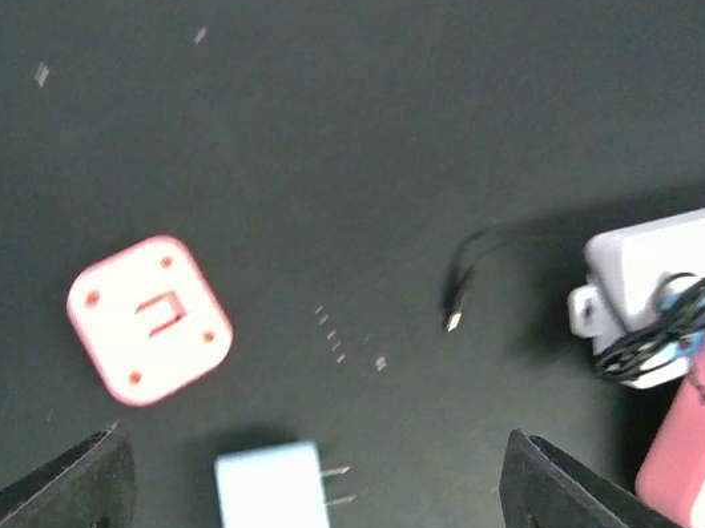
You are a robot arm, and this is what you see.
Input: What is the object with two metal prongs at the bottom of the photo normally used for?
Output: Drawing power from an electrical outlet
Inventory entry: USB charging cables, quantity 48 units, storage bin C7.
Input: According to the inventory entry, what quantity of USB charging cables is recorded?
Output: 48 units
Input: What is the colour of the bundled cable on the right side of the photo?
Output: Black
Input: What distance separates the pink square adapter @ <150, 317> from the light blue plug @ <274, 502> in mm? Number only.
Output: 95
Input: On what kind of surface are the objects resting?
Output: A dark grey, flat surface
Input: To pick up the pink square adapter @ <150, 317>, how wide is it across in mm? Number only.
Output: 60
